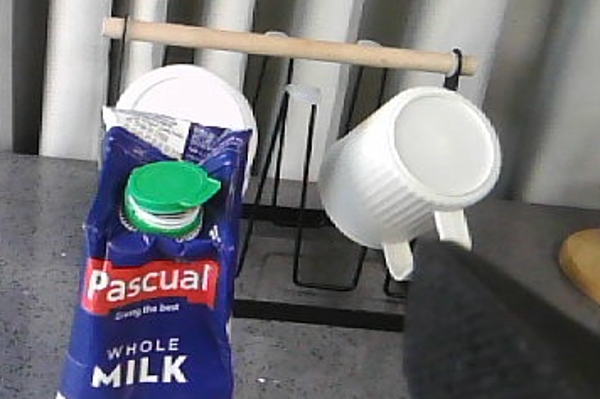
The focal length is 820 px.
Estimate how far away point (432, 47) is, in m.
0.71
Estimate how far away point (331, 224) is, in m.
0.66
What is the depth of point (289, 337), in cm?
53.4
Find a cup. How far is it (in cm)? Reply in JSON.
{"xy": [422, 160], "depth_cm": 47.5}
